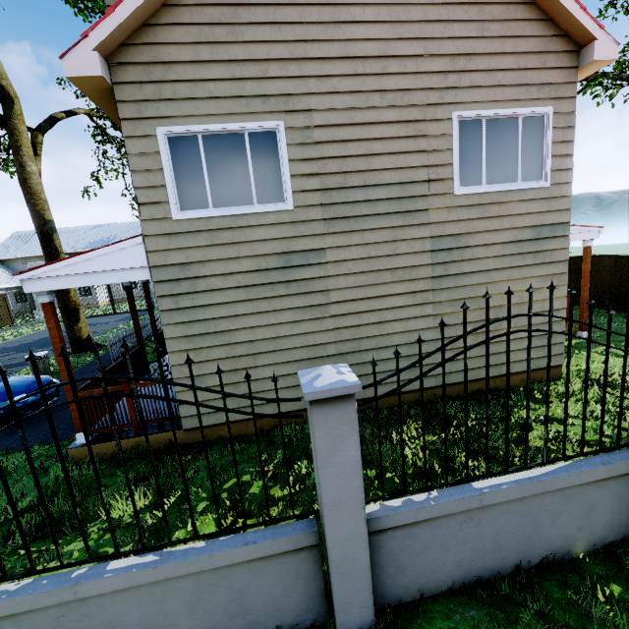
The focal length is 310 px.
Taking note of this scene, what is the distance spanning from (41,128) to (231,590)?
19153 millimetres

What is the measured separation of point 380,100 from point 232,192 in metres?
2.97

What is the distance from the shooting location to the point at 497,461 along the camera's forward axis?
464 centimetres

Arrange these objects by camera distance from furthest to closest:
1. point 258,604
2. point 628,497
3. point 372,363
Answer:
point 628,497, point 258,604, point 372,363

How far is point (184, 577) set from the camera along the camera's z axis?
2.55 metres

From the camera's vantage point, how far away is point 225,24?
482cm

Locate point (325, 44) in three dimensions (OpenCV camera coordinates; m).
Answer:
(0.18, -4.35, 5.07)

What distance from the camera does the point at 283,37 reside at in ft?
16.3

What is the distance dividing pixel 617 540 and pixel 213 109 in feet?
24.7

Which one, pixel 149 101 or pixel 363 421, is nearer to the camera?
pixel 149 101

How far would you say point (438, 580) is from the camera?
2.97 meters

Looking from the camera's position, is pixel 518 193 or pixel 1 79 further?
pixel 1 79

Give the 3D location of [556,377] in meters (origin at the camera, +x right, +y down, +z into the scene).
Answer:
(5.24, 1.37, 6.80)

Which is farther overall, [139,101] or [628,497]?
[139,101]

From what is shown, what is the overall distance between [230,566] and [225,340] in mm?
3578

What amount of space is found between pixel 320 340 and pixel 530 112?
18.7ft

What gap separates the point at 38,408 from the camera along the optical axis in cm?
802

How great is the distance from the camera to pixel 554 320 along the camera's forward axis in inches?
262

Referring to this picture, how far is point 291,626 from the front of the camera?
2.80m

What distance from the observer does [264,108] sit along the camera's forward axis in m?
5.10

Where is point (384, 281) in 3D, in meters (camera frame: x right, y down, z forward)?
(1.32, -0.62, 5.92)

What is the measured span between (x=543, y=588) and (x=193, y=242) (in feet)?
20.0

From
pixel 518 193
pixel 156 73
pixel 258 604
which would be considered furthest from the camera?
pixel 518 193
